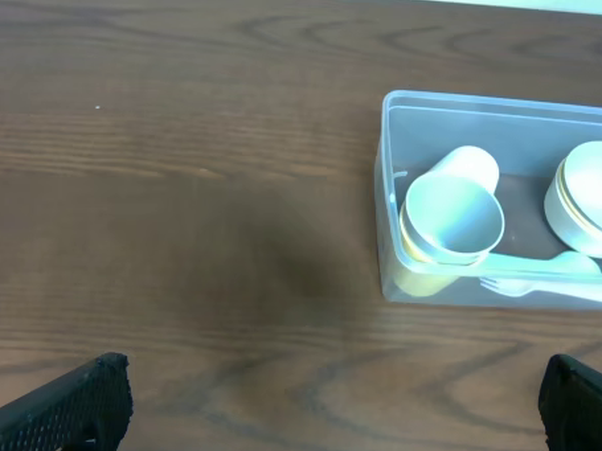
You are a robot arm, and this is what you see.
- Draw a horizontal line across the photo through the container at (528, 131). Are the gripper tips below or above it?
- In the photo, the gripper tips are below the container at (528, 131).
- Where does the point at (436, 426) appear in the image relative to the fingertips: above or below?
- In the image, the point at (436, 426) is below the fingertips.
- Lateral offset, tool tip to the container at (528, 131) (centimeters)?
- Just about 20 cm right.
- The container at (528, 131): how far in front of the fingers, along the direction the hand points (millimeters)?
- Approximately 363 mm.
